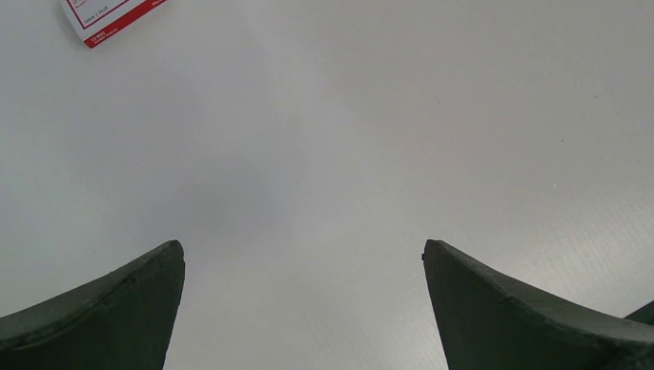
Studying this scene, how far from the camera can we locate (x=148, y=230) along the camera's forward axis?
0.288 m

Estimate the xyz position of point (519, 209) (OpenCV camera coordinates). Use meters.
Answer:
(0.130, 0.017, 0.284)

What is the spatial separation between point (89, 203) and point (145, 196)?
43 mm

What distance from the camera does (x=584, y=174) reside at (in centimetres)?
28.5

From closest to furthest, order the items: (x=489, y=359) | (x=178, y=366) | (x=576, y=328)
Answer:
1. (x=576, y=328)
2. (x=489, y=359)
3. (x=178, y=366)

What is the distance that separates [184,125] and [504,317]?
10.13 inches

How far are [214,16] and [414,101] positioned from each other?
0.511ft

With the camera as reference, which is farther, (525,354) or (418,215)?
(418,215)

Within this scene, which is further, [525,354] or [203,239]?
[203,239]

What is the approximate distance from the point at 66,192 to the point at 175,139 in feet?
0.296

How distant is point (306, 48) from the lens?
295 millimetres

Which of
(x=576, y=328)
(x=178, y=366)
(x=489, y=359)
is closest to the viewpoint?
(x=576, y=328)

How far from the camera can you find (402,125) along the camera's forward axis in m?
0.290

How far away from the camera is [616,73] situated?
29.0 cm

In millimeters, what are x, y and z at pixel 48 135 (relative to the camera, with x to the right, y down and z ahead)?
(-206, -36, 294)

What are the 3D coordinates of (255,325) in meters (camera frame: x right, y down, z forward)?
(-0.050, 0.099, 0.282)

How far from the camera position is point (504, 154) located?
28.7 cm

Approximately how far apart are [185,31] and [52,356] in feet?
0.897

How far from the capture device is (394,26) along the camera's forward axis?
0.967 ft

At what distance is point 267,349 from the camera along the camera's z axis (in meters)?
0.280

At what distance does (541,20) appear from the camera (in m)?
0.293

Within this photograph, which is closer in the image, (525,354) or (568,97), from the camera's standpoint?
(525,354)
